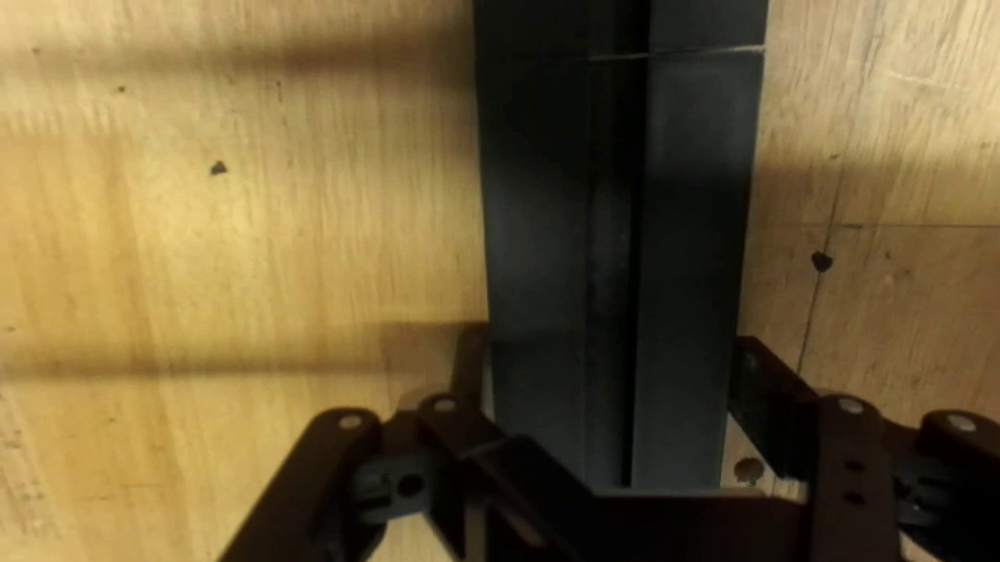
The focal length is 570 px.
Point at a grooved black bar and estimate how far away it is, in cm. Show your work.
Pixel: (703, 83)
Edge pixels: (639, 266), (740, 272)
Size in the image = sqrt((740 - 639)**2 + (272 - 266)**2) = 101 px
Physical size ~ 2.4 cm
Distance = focal length * physical size / size in the image = 570 * 2.4 / 101 = 13.5 cm
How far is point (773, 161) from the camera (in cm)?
14.9
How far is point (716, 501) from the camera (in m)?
0.094
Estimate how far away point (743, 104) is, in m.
0.126
